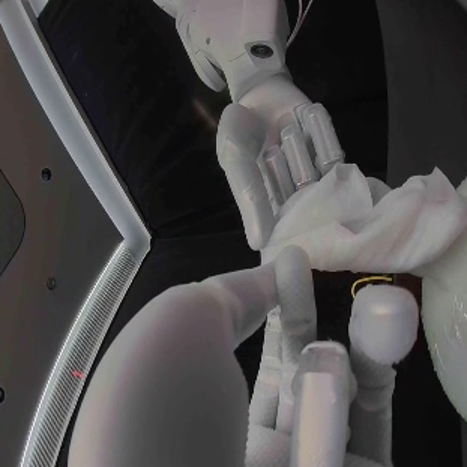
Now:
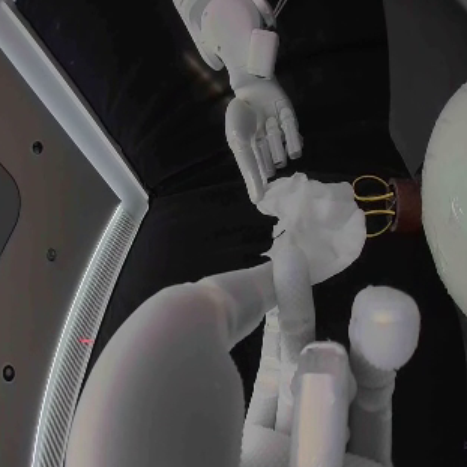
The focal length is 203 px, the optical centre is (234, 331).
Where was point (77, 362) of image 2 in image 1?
[68, 394]
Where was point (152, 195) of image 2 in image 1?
[154, 236]
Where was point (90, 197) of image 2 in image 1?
[94, 231]
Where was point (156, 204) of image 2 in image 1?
[158, 246]
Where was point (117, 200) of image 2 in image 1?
[120, 237]
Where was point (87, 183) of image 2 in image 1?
[92, 217]
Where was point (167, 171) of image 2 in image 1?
[170, 215]
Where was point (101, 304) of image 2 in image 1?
[97, 338]
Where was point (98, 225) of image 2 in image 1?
[99, 260]
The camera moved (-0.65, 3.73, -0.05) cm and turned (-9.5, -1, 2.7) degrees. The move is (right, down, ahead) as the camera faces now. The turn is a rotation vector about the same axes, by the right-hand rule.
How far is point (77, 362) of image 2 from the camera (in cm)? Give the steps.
In image 1: (68, 394)
Lens distortion: too large to triangulate
Depth by eye ≈ 115.9 cm
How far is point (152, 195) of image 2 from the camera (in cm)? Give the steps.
In image 1: (154, 236)
Lens distortion: too large to triangulate
Depth by eye ≈ 138.4 cm
